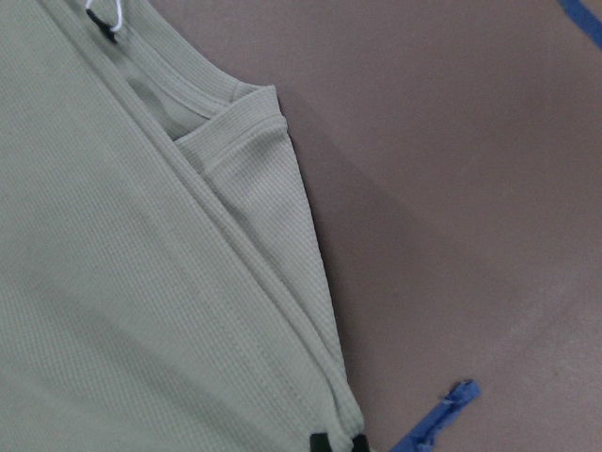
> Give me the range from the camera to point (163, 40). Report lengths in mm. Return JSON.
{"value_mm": 230}
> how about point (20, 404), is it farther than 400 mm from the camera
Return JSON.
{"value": false}
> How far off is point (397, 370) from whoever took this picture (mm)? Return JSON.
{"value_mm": 219}
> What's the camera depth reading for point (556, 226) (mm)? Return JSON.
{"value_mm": 219}
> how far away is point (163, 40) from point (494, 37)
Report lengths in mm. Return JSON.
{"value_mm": 173}
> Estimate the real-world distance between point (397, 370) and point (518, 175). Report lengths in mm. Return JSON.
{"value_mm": 116}
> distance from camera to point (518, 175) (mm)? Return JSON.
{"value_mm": 221}
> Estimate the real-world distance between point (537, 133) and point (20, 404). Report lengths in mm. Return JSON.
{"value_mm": 299}
